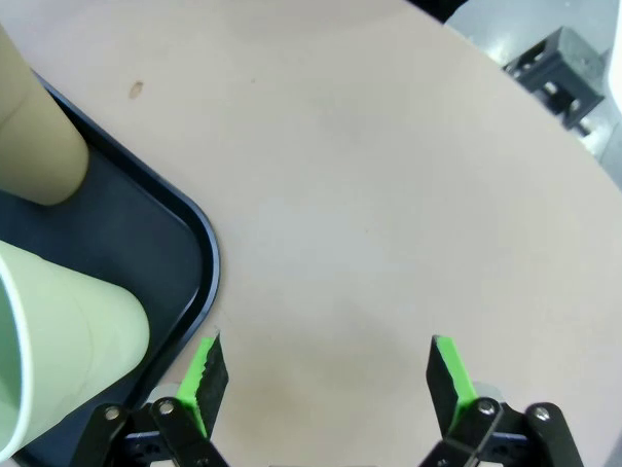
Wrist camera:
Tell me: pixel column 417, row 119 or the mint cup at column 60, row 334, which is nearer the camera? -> the mint cup at column 60, row 334
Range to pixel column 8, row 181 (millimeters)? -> 168 mm
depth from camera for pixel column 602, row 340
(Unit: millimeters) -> 276 mm
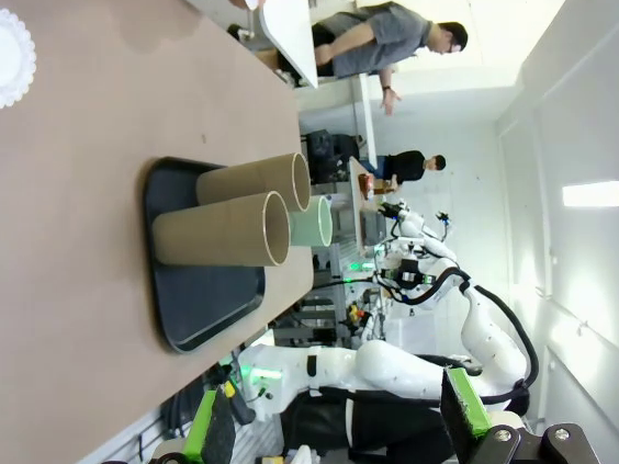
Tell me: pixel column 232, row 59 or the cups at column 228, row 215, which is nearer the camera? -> the cups at column 228, row 215
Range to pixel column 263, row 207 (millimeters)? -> 425 mm
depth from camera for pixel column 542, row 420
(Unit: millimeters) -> 3632 mm
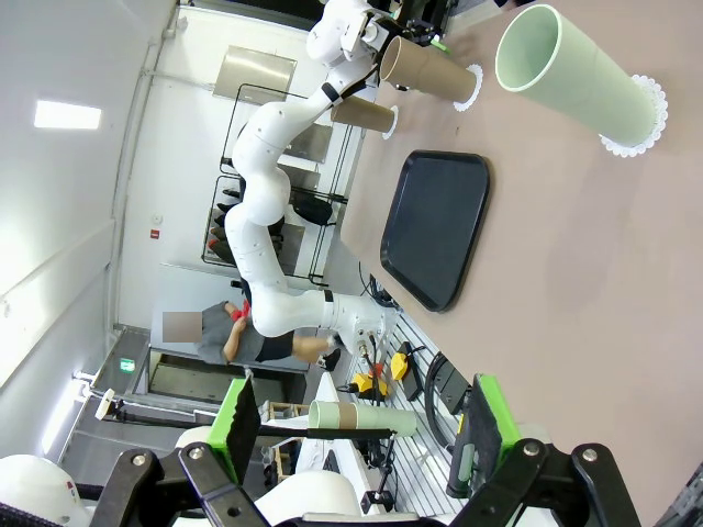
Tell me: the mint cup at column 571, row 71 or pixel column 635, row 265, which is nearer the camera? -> the mint cup at column 571, row 71
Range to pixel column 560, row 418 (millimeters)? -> 369 mm
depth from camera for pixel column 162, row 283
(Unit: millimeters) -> 4074 mm
